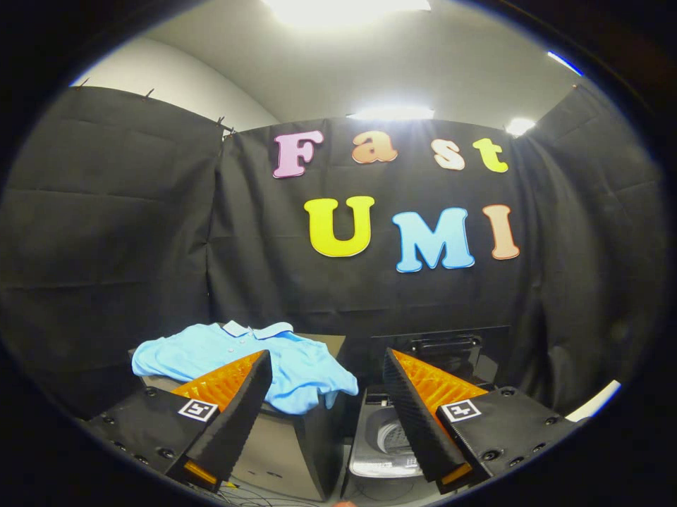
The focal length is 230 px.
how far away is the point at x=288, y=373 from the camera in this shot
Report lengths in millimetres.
Roughly 259 millimetres from the viewpoint.
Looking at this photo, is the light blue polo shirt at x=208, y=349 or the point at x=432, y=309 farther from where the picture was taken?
The farther one is the point at x=432, y=309.
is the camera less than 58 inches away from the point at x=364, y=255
yes
